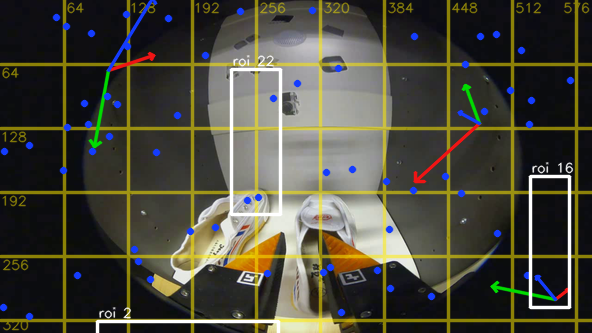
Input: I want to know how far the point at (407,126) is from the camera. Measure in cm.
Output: By my estimate, the point at (407,126) is 17.5 cm from the camera.
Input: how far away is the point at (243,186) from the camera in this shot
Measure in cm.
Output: Looking through the camera, the point at (243,186) is about 31.9 cm away.
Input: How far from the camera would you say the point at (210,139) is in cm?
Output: By my estimate, the point at (210,139) is 25.8 cm from the camera.
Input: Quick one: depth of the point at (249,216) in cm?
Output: Looking through the camera, the point at (249,216) is about 19.0 cm away.
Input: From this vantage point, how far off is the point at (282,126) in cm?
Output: The camera depth at the point at (282,126) is 25.1 cm.
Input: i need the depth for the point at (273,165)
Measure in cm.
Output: From where the picture was taken, the point at (273,165) is about 28.8 cm away.
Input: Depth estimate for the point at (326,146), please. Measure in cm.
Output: The point at (326,146) has a depth from the camera of 26.3 cm.
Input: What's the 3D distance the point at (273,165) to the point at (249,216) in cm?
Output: The distance of the point at (273,165) from the point at (249,216) is about 13.0 cm.
